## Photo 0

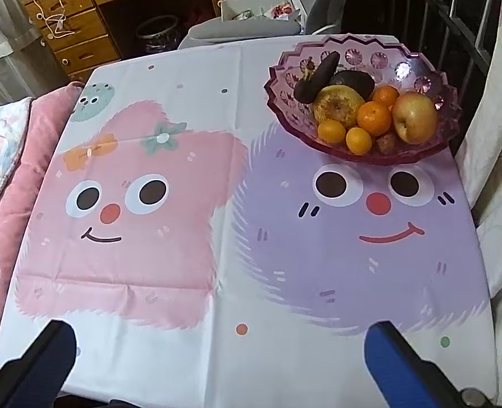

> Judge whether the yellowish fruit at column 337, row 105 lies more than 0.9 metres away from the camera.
nope
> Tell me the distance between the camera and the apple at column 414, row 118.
0.367 metres
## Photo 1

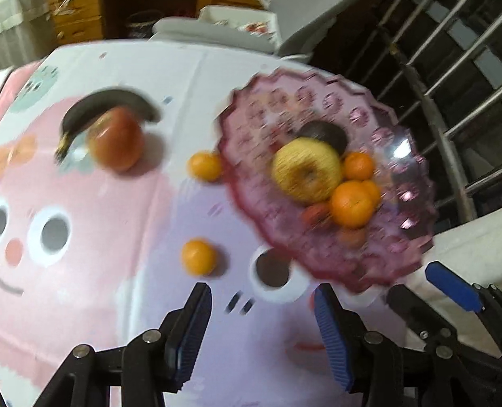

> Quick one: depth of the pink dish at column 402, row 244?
0.237 metres
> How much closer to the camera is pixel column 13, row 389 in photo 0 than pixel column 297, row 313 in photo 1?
0.169 metres
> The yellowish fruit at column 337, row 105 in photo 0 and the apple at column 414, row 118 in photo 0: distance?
0.105 metres
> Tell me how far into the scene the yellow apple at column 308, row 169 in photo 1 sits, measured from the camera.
0.230 metres
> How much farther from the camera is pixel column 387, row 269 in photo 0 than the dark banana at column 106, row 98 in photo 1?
0.105 metres
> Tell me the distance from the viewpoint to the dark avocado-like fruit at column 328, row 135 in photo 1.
0.264 metres
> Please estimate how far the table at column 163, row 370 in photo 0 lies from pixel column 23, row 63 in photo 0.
1.629 metres
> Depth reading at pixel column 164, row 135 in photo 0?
0.529 metres
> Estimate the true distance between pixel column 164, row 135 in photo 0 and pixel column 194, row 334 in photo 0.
0.315 metres
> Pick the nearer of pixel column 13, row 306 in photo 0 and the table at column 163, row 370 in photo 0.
the table at column 163, row 370 in photo 0
